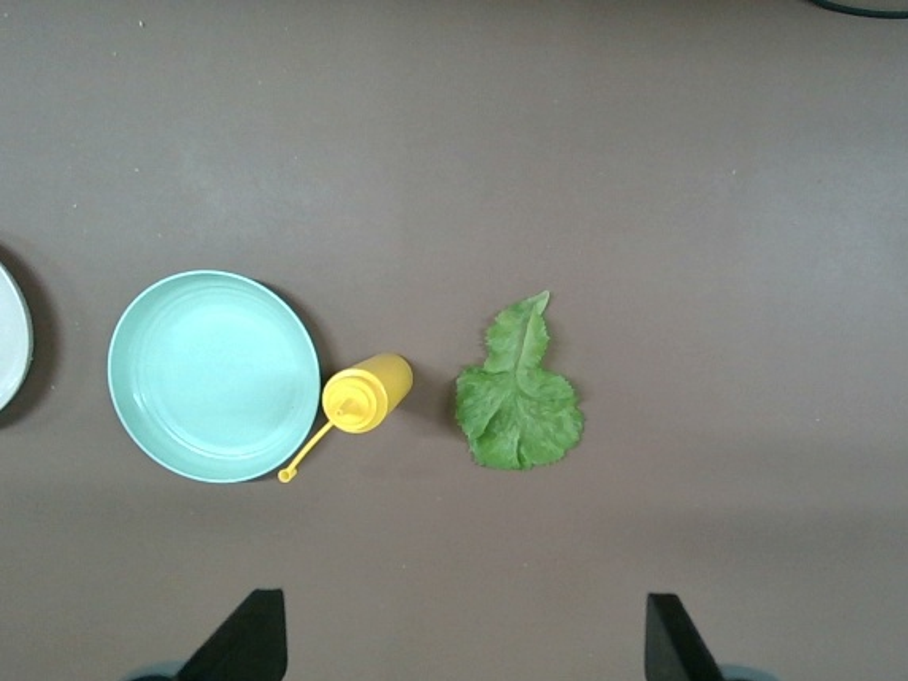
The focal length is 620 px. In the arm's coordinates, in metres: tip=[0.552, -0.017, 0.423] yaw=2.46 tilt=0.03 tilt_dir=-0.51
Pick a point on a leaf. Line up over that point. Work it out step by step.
Leaf: at (519, 419)
Where the gripper would land: (508, 394)
Gap right in the image ≈ 0.010 m
Gap up in the image ≈ -0.024 m
Image right, in the arm's axes = (cos(yaw), sin(yaw)) = (cos(2.46), sin(2.46)) = (-0.777, 0.630)
Image up, in the arm's axes = (-sin(yaw), cos(yaw)) = (-0.630, -0.777)
Move = gap right × image right + gap up × image up = 0.010 × (-0.777, 0.630) + (-0.024) × (-0.630, -0.777) = (0.007, 0.025) m
Goal = tip + move = (0.552, -0.017) + (0.007, 0.025) = (0.559, 0.008) m
Distance to move = √(0.007² + 0.025²) = 0.026 m
Lined up to begin with (within 0.02 m)? 0.026 ≥ 0.02, so no
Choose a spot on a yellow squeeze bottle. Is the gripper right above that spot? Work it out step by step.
Yellow squeeze bottle: at (361, 392)
Where the gripper would land: (508, 394)
Gap right in the image ≈ -0.101 m
Gap up in the image ≈ 0.021 m
Image right, in the arm's axes = (cos(yaw), sin(yaw)) = (cos(2.46), sin(2.46)) = (-0.777, 0.630)
Image up, in the arm's axes = (-sin(yaw), cos(yaw)) = (-0.630, -0.777)
Move = gap right × image right + gap up × image up = -0.101 × (-0.777, 0.630) + 0.021 × (-0.630, -0.777) = (0.065, -0.080) m
Goal = tip + move = (0.552, -0.017) + (0.065, -0.080) = (0.617, -0.097) m
Distance to move = √(0.065² + (-0.080)²) = 0.103 m
Lined up (within 0.02 m)? 0.103 ≥ 0.02, so no
